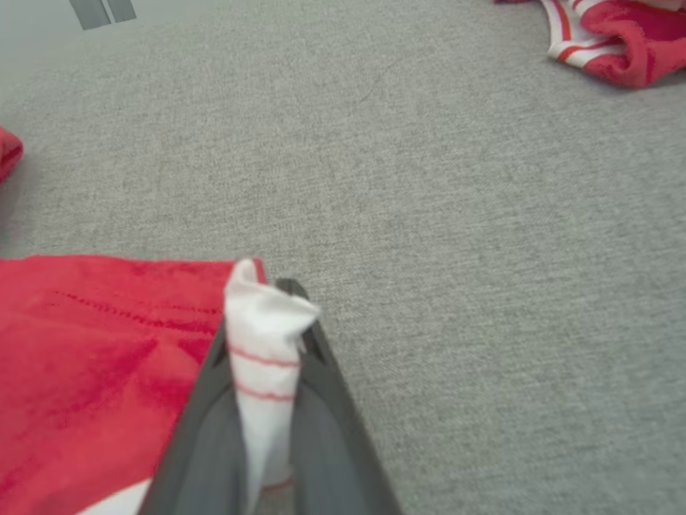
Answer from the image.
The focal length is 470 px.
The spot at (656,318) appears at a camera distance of 13.5 centimetres.
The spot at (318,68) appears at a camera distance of 22.4 centimetres.
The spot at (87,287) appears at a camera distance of 12.3 centimetres.
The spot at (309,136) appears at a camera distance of 18.9 centimetres.
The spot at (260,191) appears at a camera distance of 17.0 centimetres.
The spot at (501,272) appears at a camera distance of 14.4 centimetres.
